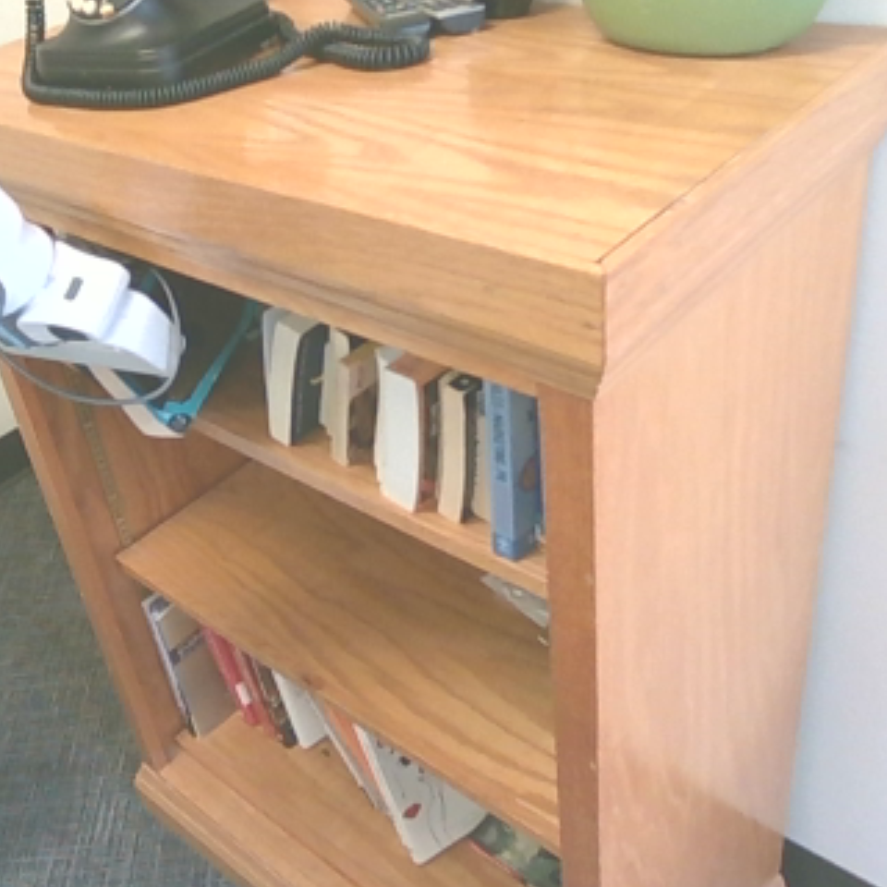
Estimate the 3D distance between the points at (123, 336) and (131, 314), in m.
0.02
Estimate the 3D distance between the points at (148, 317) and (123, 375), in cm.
11.0
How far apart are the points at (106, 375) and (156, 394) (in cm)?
5.1
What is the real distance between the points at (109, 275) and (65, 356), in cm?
12.6
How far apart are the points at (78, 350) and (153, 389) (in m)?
0.10
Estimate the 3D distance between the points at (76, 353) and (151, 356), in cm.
9.2
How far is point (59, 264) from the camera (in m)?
0.85
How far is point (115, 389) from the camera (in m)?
1.00
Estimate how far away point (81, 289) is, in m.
0.84
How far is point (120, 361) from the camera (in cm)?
90.5
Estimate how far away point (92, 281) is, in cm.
84.6
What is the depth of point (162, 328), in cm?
87.7
